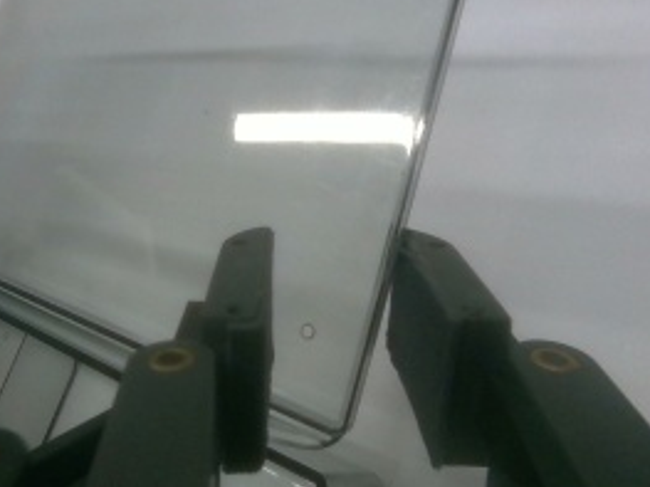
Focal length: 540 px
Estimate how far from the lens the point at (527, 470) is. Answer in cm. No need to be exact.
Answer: 6
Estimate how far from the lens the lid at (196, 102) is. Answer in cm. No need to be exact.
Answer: 21
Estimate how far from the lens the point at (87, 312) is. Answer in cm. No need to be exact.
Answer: 20
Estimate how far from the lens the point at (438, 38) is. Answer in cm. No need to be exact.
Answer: 17
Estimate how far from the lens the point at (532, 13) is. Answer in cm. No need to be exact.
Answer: 16
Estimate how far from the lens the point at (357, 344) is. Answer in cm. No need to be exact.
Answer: 15
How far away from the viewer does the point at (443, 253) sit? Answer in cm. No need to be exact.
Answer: 9
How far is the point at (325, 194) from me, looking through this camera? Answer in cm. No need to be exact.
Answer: 17
